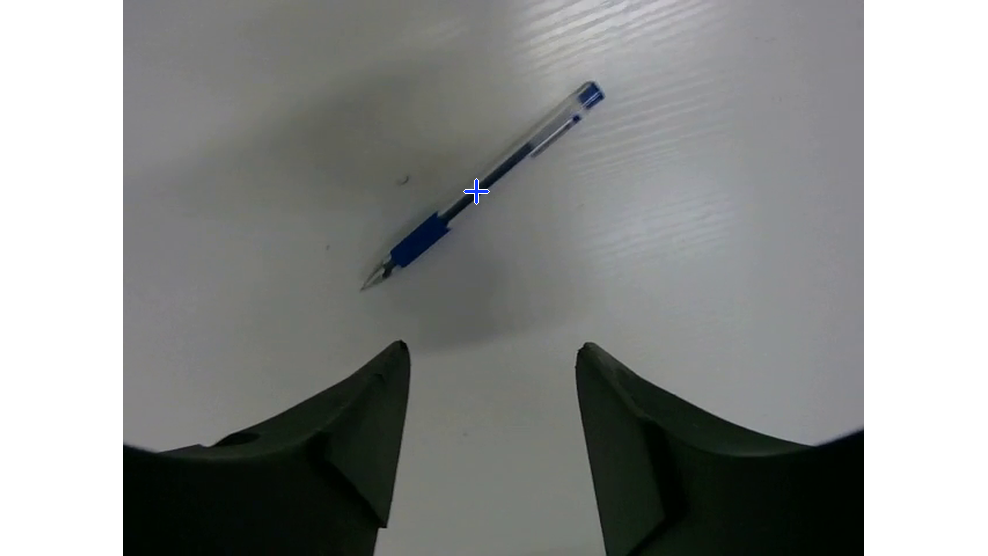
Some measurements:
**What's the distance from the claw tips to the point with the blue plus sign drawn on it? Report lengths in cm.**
8.1 cm

